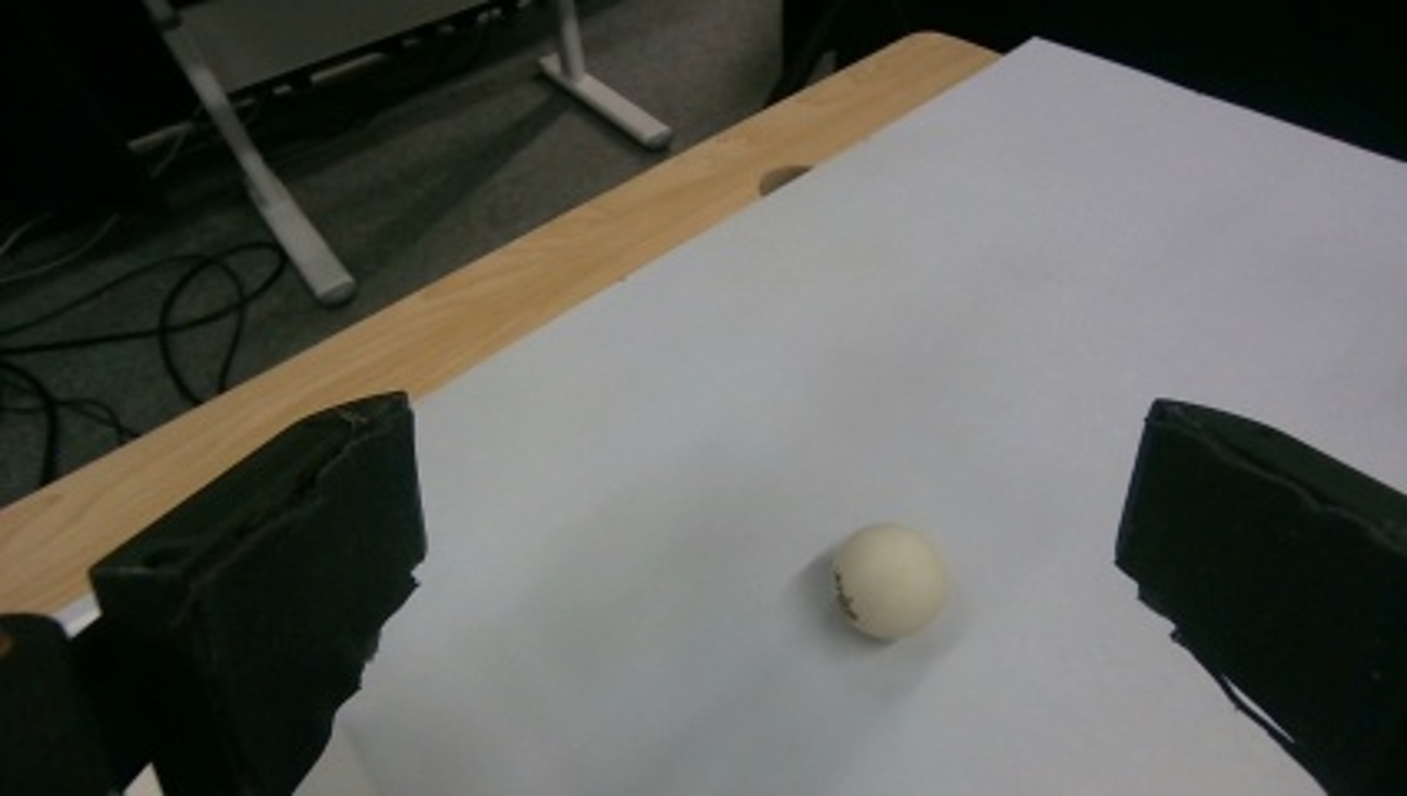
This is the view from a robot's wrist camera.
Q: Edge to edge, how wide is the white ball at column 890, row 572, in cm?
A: 3.8cm
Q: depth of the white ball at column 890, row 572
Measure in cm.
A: 23.9cm
